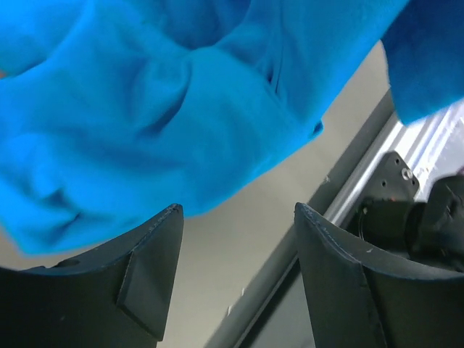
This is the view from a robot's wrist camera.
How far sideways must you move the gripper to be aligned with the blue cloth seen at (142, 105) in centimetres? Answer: 7.2 left
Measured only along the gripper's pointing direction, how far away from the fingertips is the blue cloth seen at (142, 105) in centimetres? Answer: 9.4
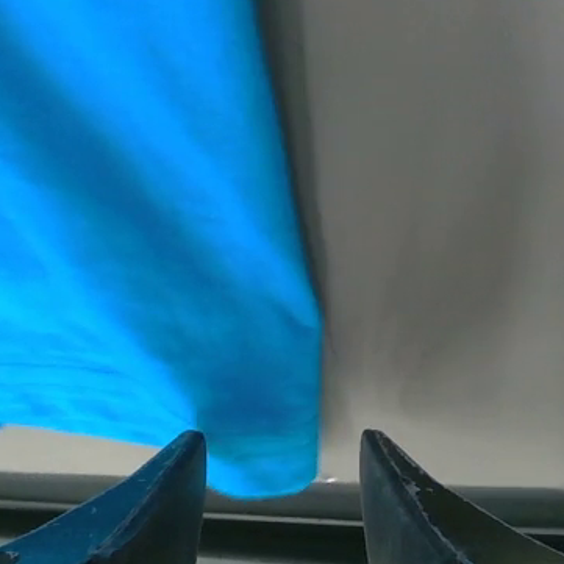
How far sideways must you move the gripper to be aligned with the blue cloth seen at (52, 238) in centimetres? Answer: 5.3 left
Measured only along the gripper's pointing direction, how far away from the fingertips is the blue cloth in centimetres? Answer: 3.3
